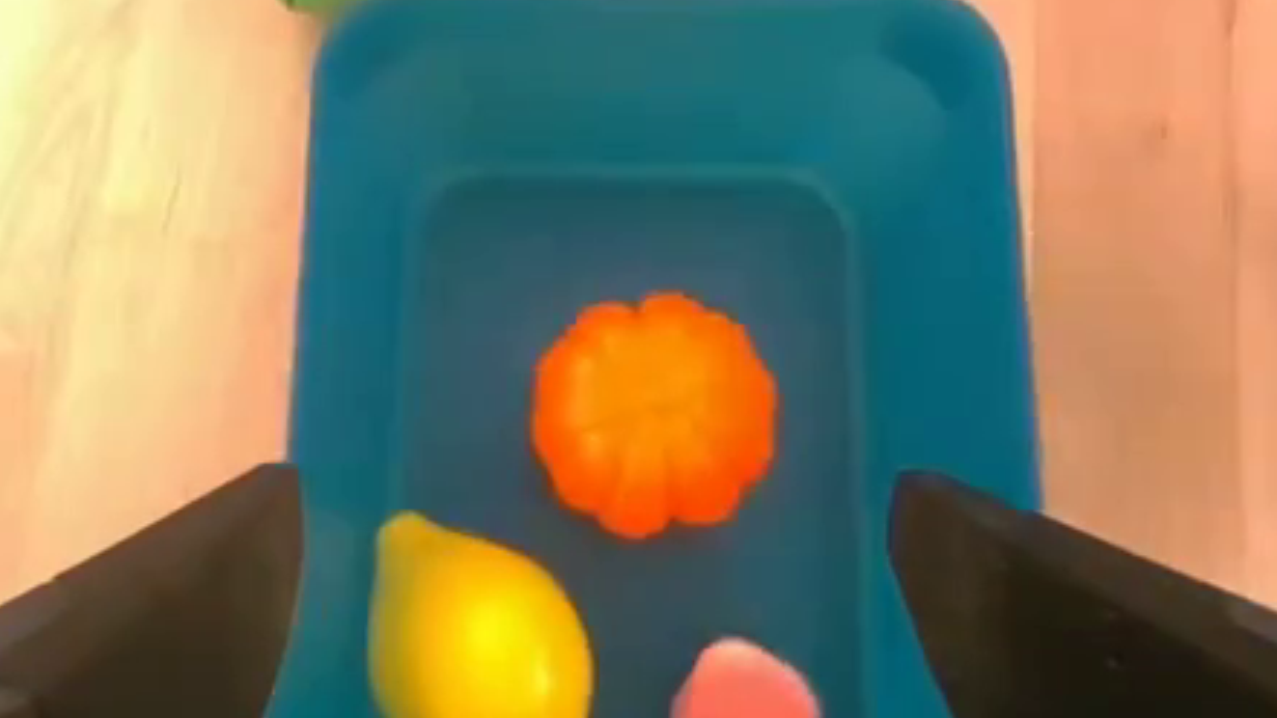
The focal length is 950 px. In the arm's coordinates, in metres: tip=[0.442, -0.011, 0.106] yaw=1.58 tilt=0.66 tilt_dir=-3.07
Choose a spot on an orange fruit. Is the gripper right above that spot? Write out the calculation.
Orange fruit: pixel (652, 412)
Going straight down, the gripper lands at: (574, 599)
Offset right in the image ~ 0.015 m
Offset up in the image ~ 0.035 m
Image right, in the arm's axes = (cos(yaw), sin(yaw)) = (cos(1.58), sin(1.58)) = (-0.009, 1.000)
Image up, in the arm's axes = (-sin(yaw), cos(yaw)) = (-1.000, -0.009)
Move = offset right * image right + offset up * image up = 0.015 * (-0.009, 1.000) + 0.035 * (-1.000, -0.009) = (-0.035, 0.015) m
New position = tip + move = (0.442, -0.011) + (-0.035, 0.015) = (0.407, 0.004) m
Length of the move = sqrt((-0.035)**2 + 0.015**2) = 0.038 m
Lined up (within 0.02 m)? 0.038 >= 0.02, so no
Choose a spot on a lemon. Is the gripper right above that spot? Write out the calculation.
Lemon: pixel (482, 658)
Going straight down, the gripper lands at: (574, 599)
Offset right in the image ~ -0.018 m
Offset up in the image ~ -0.012 m
Image right, in the arm's axes = (cos(yaw), sin(yaw)) = (cos(1.58), sin(1.58)) = (-0.009, 1.000)
Image up, in the arm's axes = (-sin(yaw), cos(yaw)) = (-1.000, -0.009)
Move = offset right * image right + offset up * image up = -0.018 * (-0.009, 1.000) + (-0.012) * (-1.000, -0.009) = (0.012, -0.018) m
New position = tip + move = (0.442, -0.011) + (0.012, -0.018) = (0.454, -0.029) m
Length of the move = sqrt(0.012**2 + (-0.018)**2) = 0.022 m
Lined up (within 0.02 m)? 0.022 >= 0.02, so no
